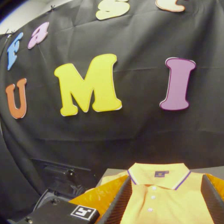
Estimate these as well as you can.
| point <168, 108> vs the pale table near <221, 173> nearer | pale table near <221, 173> |
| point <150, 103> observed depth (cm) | 63.9 |
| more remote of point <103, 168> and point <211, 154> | point <103, 168> |
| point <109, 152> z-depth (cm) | 77.9 |
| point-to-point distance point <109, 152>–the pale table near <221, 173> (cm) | 61.3 |
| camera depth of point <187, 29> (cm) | 48.6 |
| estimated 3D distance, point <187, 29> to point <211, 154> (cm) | 75.8 |
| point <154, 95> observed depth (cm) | 62.1 |
